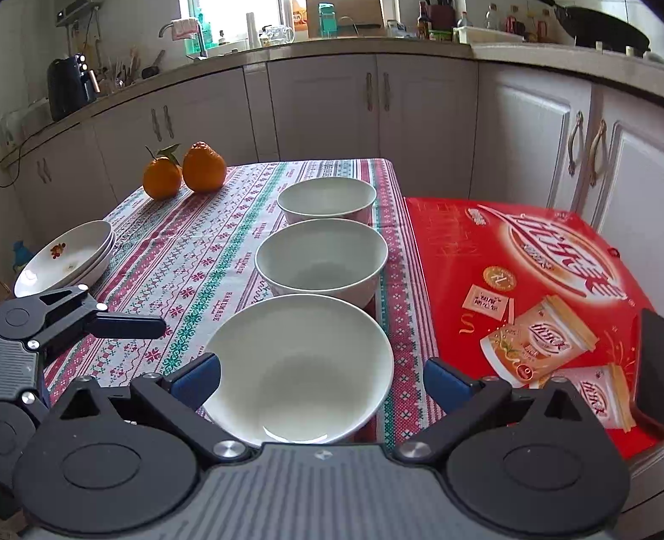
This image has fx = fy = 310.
The camera depth at point (386, 365) is 15 cm.
Given point (282, 112) and point (205, 276), the farther one from the lens is point (282, 112).
The red gift box at (528, 290) has a depth from the camera of 29 cm.
Point (509, 154) lies at roughly 80 cm from the camera.
The picture puts point (522, 357) at a depth of 23 cm.
The camera depth at point (363, 305) is 25 cm.
